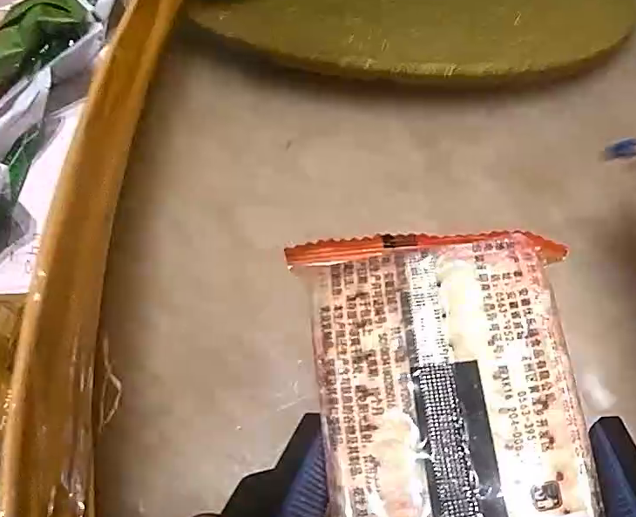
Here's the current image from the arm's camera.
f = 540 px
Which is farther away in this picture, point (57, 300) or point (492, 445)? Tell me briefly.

Between point (57, 300) and point (492, 445), the greater distance from the camera belongs to point (57, 300).

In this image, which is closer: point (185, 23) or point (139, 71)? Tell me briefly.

In the comparison between point (185, 23) and point (139, 71), the closer to the camera is point (139, 71).

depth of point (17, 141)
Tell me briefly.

From the viewpoint of this photo, point (17, 141) is 17.9 cm away.

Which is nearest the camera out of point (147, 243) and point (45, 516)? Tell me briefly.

In the comparison between point (147, 243) and point (45, 516), the closer to the camera is point (45, 516).

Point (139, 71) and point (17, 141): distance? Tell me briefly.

The straight-line distance between point (139, 71) and point (17, 141) is 5.4 cm.

